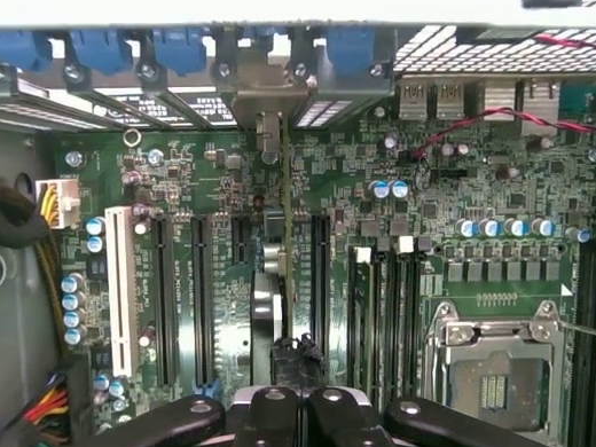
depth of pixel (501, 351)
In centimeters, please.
About 24.8 centimeters
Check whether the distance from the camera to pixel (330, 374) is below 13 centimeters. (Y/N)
N
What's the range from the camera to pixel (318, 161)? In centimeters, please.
About 23.3 centimeters
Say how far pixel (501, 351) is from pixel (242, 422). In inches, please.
About 7.7 inches
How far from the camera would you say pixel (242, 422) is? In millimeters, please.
About 96 millimeters
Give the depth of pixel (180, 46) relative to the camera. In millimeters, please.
About 107 millimeters
